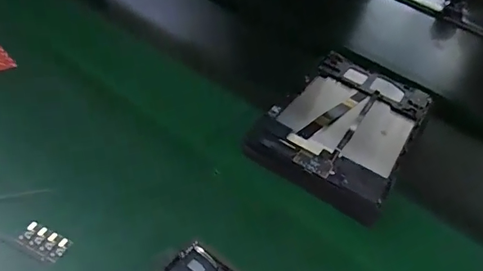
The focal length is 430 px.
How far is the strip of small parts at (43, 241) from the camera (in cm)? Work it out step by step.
Edge pixels: (26, 228), (63, 256)
Real span ≈ 3.7 cm
Span in pixels = √((63 - 26)² + (256 - 228)²) = 46 px
Distance from the camera = focal length × real span / span in pixels = 430 × 3.7 / 46 = 34.6 cm
